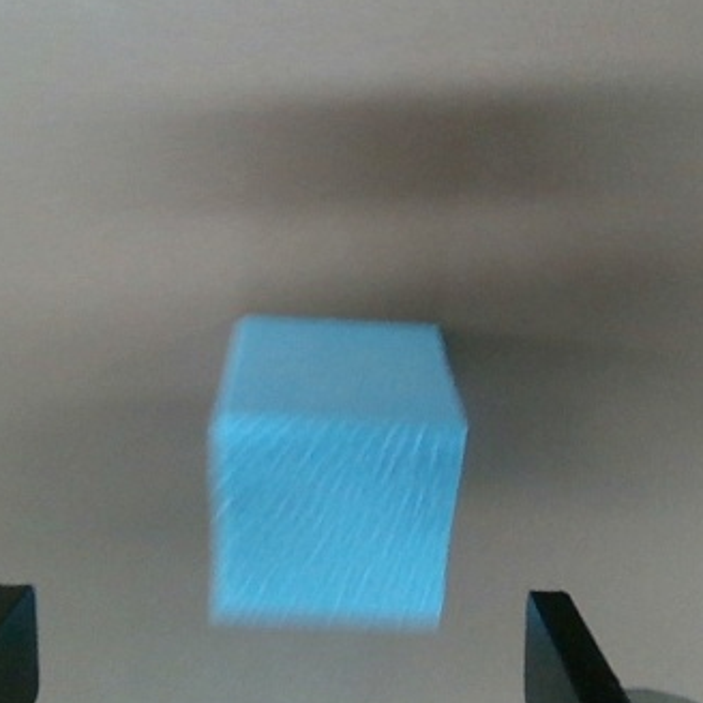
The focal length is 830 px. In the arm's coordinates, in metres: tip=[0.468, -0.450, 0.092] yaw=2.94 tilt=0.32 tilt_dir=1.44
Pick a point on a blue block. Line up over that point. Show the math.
Blue block: at (335, 472)
Going straight down, the gripper lands at: (290, 460)
Error right in the picture ≈ 0.011 m
Error up in the picture ≈ -0.004 m
Picture right, in the arm's axes = (cos(yaw), sin(yaw)) = (cos(2.94), sin(2.94)) = (-0.980, 0.200)
Picture up, in the arm's axes = (-sin(yaw), cos(yaw)) = (-0.200, -0.980)
Move = error right × picture right + error up × picture up = 0.011 × (-0.980, 0.200) + (-0.004) × (-0.200, -0.980) = (-0.010, 0.006) m
Target = tip + move = (0.468, -0.450) + (-0.010, 0.006) = (0.458, -0.444) m
Length of the move = √((-0.010)² + 0.006²) = 0.012 m
Lined up to begin with (within 0.02 m)? 0.012 < 0.02, so yes
